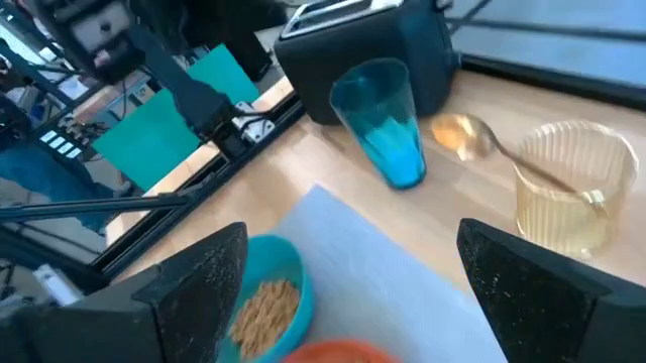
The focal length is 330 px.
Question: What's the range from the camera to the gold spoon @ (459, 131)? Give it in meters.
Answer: Maybe 0.266 m.

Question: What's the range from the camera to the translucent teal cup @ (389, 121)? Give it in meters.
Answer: Maybe 0.357 m.

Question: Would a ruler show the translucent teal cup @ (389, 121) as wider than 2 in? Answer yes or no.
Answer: yes

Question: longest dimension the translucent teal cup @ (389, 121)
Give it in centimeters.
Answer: Maybe 15.8 cm.

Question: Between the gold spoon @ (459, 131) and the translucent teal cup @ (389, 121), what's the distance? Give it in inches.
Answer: They're about 4.0 in apart.

